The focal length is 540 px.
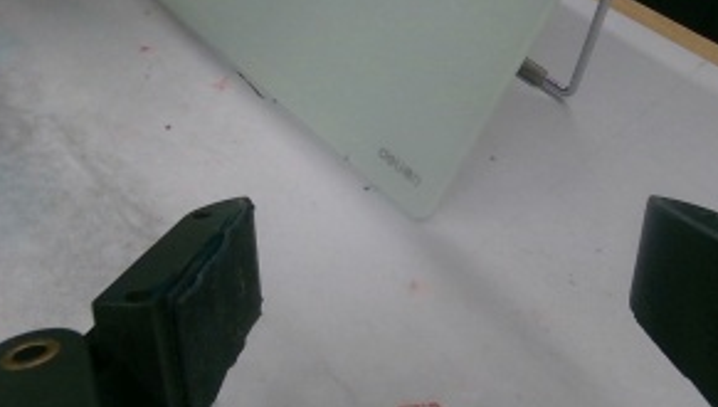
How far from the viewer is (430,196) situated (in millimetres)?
204

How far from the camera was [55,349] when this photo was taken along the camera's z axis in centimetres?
6.6

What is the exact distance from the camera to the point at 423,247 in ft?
0.67

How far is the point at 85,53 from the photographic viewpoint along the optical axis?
0.828 ft

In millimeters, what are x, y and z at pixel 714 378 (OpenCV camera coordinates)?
(55, 27, 78)

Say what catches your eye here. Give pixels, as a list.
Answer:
- wire stand [593, 33]

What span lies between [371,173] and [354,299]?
0.195ft

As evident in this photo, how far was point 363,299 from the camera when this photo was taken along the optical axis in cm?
18.2

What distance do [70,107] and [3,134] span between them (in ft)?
0.09

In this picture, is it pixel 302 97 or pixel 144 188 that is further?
pixel 302 97

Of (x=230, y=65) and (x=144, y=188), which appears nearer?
(x=144, y=188)

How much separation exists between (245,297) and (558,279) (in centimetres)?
14.6

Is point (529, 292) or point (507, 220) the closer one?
point (529, 292)

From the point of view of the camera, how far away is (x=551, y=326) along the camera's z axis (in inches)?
7.30

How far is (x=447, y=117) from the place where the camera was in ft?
0.64

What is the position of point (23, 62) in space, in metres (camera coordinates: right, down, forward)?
(-0.142, -0.060, 0.240)

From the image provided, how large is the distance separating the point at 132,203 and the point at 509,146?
166 mm

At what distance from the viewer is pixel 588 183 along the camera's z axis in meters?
0.25
